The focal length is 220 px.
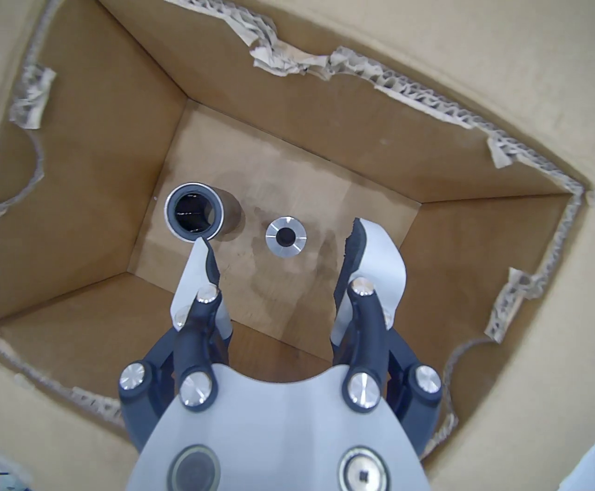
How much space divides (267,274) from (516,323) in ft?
0.69

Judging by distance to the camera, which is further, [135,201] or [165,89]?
[135,201]

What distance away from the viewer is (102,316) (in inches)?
7.26

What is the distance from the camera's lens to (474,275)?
139 millimetres

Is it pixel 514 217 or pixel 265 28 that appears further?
pixel 514 217

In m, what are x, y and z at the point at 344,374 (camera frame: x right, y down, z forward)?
(0.016, 0.039, 0.061)

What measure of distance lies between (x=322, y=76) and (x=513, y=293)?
0.15 m

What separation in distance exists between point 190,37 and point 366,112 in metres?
0.11

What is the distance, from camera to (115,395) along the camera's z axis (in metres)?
0.13

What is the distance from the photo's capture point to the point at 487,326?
0.12m

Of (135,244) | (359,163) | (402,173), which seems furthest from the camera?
(135,244)

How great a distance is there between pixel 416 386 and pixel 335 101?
14.1 centimetres

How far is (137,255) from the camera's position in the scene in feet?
0.85

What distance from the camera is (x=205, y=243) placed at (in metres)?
0.11

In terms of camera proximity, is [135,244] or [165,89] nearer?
[165,89]

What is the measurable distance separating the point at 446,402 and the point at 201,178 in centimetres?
28.5

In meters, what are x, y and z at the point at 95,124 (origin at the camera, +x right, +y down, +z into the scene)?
(-0.139, -0.080, 0.150)

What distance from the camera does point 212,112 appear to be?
0.24 m

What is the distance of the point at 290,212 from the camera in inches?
9.80

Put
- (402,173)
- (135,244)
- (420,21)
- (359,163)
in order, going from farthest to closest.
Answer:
(135,244)
(359,163)
(402,173)
(420,21)

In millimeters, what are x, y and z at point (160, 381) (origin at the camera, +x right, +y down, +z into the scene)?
(-43, 49, 71)

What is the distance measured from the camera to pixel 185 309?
8.6 cm

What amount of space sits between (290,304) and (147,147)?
22.4cm
